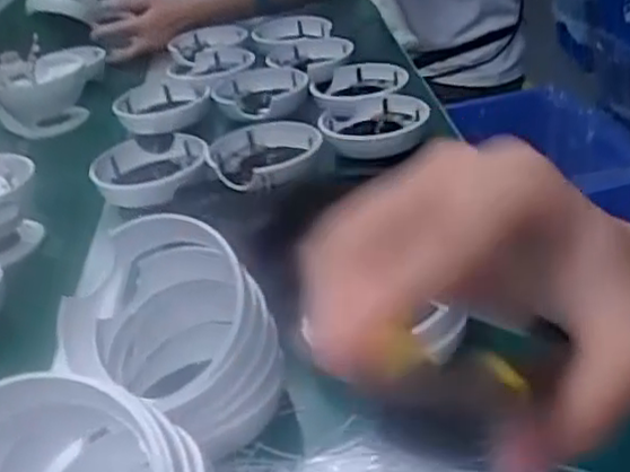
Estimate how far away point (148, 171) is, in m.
0.794
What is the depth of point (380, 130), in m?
0.831
